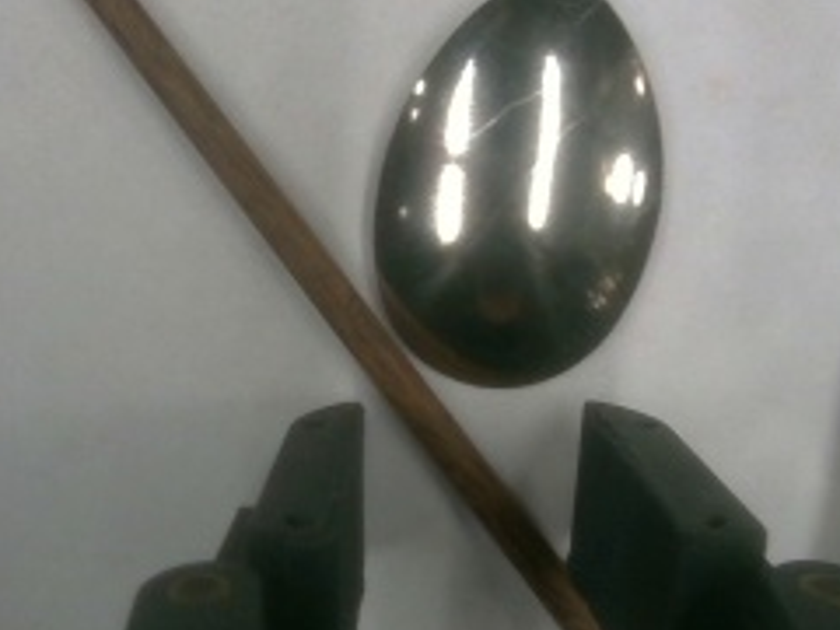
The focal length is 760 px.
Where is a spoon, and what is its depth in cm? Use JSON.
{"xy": [519, 194], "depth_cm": 10.3}
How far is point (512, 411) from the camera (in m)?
0.111
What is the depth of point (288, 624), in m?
0.069
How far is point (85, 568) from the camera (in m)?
0.114
